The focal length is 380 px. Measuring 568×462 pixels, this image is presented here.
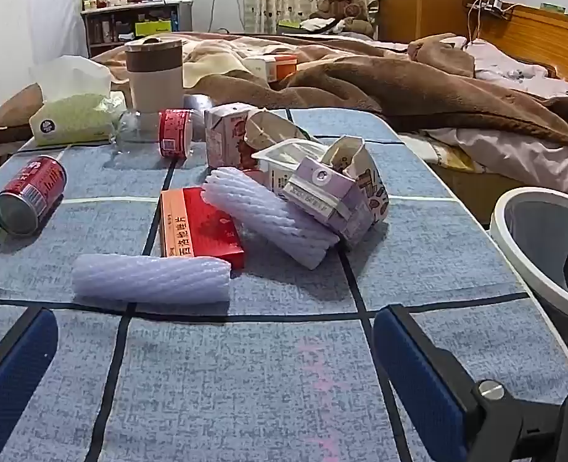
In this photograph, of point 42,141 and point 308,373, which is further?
point 42,141

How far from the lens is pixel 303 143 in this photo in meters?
0.355

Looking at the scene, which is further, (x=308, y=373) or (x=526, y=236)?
(x=526, y=236)

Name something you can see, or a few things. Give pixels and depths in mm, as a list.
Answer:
- lilac foam sleeve (152,278): 239 mm
- mug (153,79): 476 mm
- red box (198,230): 300 mm
- pink carton (225,134): 389 mm
- tissue pack (74,115): 459 mm
- blue checked table (219,390): 201 mm

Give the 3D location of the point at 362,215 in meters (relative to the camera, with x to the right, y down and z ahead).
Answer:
(0.062, -0.011, 0.297)

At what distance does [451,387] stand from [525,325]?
233 millimetres

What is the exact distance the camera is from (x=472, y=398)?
71 millimetres

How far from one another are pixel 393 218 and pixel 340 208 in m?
0.115

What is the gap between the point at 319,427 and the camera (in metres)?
0.186

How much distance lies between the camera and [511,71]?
131.2 centimetres

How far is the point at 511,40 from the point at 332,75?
1.438 metres

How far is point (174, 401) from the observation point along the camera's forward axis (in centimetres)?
19.1

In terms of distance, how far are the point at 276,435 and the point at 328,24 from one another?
8.528 ft

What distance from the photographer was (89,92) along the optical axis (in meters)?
0.477

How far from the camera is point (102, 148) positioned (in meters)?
0.463

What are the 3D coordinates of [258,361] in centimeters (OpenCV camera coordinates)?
(-1.3, 7.9, 22.0)

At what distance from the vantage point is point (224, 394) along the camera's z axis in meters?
0.199
